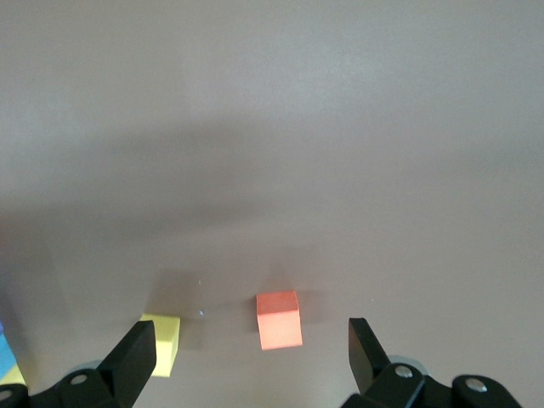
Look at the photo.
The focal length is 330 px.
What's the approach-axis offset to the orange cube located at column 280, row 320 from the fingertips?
302 millimetres.
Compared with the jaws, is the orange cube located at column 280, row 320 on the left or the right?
Right.
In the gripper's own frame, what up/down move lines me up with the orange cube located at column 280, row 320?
Down: 144 millimetres.
